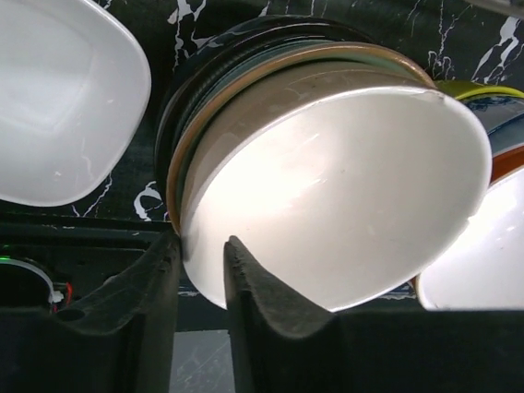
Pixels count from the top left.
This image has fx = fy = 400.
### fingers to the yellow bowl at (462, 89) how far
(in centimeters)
About 17 centimetres

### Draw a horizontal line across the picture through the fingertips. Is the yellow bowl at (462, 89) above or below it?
Above

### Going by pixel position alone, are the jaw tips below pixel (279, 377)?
No

